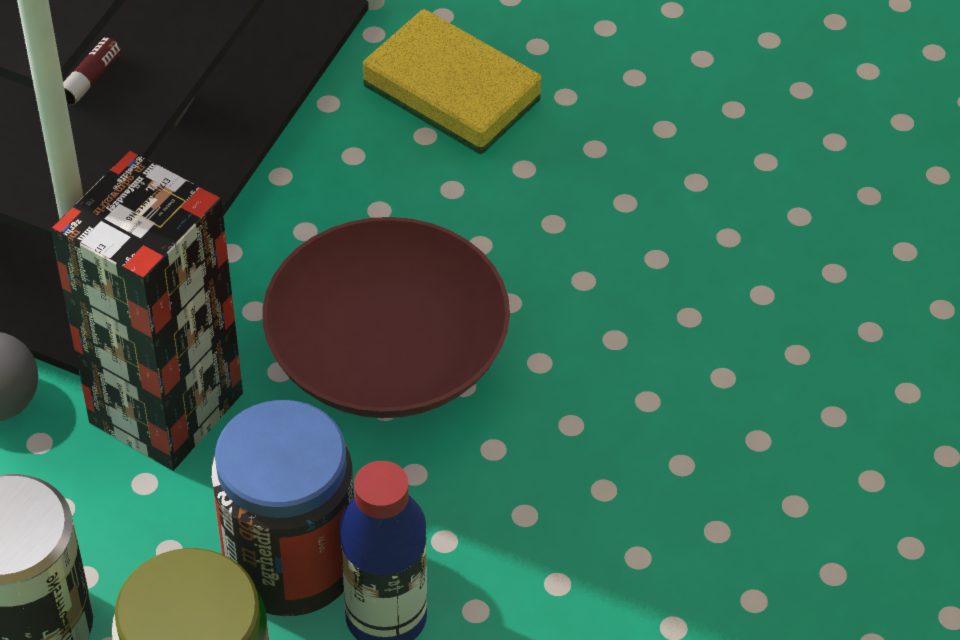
> What depth would a depth sensor at the camera report for point [467, 374]?
5.0ft
> Along the viewing direction, how far away is point [606, 604]?
4.8ft
> Where along the depth axis is the sponge near [452, 81], counting from the camera?
5.5ft
> Which is the more distant of point [832, 6] and the box near [150, 308]?
point [832, 6]
> What's the z-distance of the bottle near [384, 556] from the camera?
4.4ft
> camera to the battery near [90, 69] distance pls
4.9ft
